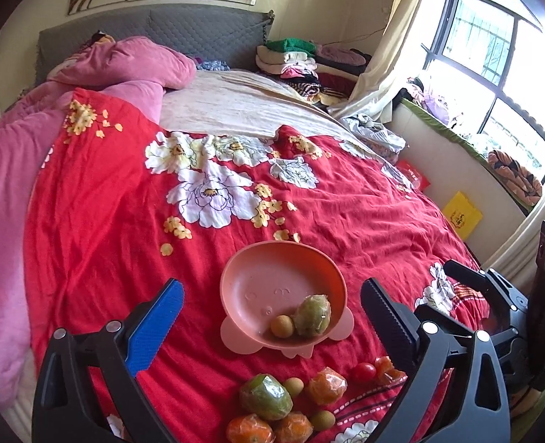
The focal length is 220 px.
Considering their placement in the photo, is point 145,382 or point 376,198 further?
point 376,198

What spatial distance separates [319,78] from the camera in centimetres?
146.6

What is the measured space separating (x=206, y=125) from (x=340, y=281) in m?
0.537

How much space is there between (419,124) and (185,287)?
2006mm

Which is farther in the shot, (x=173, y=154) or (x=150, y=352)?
(x=173, y=154)

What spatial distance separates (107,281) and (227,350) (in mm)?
162

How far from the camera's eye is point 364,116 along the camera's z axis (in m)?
1.531

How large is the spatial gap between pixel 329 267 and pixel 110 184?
0.339 metres

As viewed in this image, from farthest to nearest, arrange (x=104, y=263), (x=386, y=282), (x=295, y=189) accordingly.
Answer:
(x=295, y=189) → (x=386, y=282) → (x=104, y=263)

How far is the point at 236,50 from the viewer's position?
1.457 metres

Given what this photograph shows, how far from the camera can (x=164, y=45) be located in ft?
3.821

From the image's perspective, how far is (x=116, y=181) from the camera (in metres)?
0.274

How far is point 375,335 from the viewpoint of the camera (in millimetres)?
235

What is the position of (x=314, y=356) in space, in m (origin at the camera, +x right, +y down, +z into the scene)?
(0.048, 0.152, 0.212)

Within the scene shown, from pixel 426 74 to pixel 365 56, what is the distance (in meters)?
0.709

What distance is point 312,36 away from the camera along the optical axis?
157.6cm

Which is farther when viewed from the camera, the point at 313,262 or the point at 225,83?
the point at 225,83

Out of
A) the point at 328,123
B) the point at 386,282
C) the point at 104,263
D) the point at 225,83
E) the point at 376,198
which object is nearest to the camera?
the point at 104,263

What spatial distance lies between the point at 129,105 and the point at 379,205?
551 mm

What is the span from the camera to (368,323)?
0.245 meters

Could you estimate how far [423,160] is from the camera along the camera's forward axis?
58.06 inches

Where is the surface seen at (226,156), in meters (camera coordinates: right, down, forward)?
(-0.094, -0.134, 0.433)

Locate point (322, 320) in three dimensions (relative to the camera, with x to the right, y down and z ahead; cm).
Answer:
(5.4, 10.8, 21.9)
